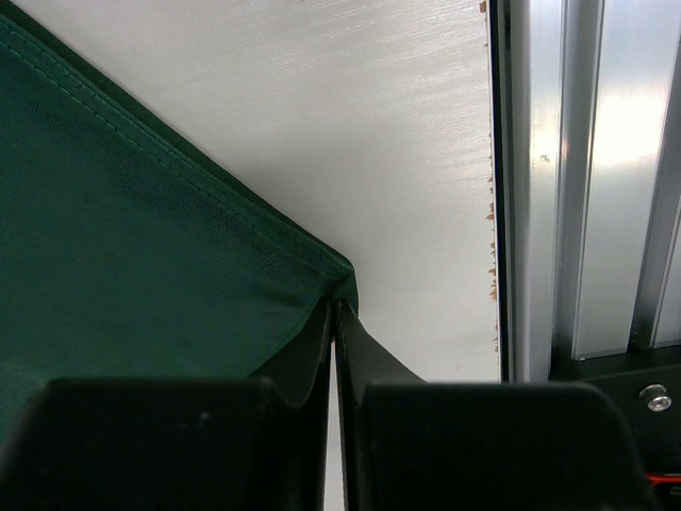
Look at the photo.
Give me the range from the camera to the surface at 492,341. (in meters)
0.163 meters
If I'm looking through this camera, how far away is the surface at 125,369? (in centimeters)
16.3 centimeters
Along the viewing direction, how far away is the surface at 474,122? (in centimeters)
12.0 centimeters
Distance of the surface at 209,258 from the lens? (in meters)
0.136 meters
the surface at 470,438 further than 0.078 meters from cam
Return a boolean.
False
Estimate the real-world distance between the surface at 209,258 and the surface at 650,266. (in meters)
0.152 meters
